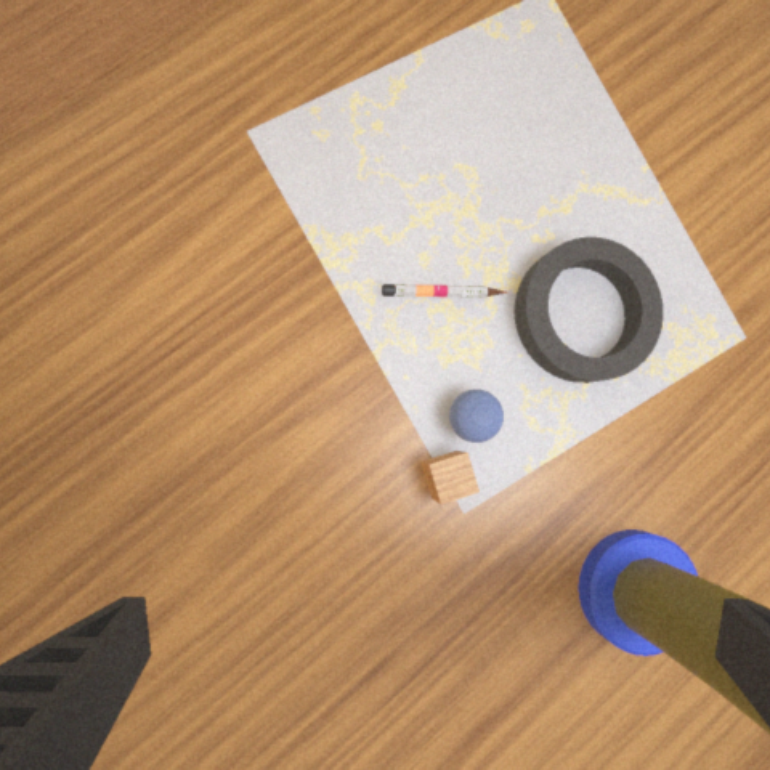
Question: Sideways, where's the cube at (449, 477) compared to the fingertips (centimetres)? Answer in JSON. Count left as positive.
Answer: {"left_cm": -3.9}

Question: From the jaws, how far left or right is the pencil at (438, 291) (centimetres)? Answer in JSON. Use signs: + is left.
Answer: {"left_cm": -3.4}

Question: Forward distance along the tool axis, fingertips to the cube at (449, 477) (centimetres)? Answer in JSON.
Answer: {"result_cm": 26.9}

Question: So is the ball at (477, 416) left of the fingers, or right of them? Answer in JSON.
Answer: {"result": "right"}

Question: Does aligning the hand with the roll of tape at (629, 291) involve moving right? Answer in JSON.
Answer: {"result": true}

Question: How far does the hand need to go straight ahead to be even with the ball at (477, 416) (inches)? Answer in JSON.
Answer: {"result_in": 10.8}

